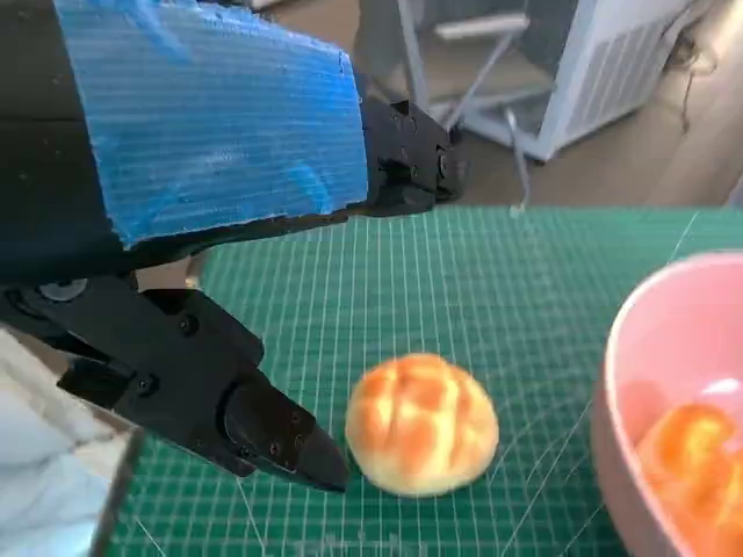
What's the grasp width for the bread at [422, 420]? (in mm) Leave out the unit.
75

Camera distance of the bread at [422, 420]? (in mm) Leave out the unit.
217

